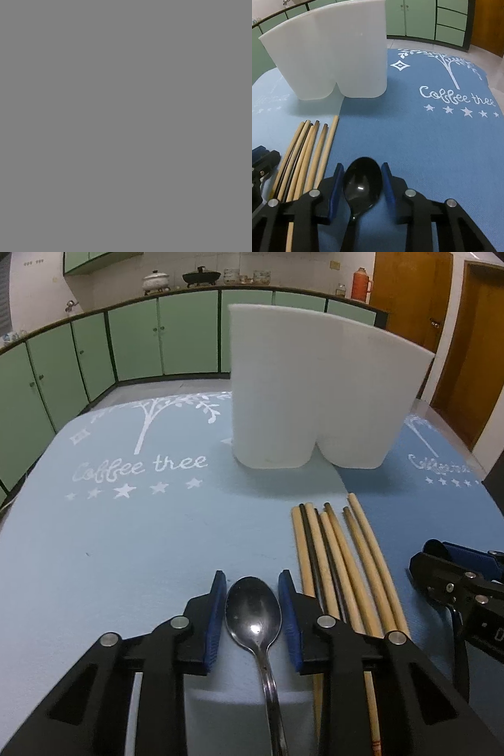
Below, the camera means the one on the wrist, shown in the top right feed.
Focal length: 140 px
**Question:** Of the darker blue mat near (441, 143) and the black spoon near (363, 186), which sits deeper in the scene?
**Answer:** darker blue mat

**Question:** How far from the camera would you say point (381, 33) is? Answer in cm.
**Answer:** 11.2

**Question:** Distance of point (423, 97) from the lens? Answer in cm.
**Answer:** 17.5

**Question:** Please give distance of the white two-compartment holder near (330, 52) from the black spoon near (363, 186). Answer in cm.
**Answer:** 13.5

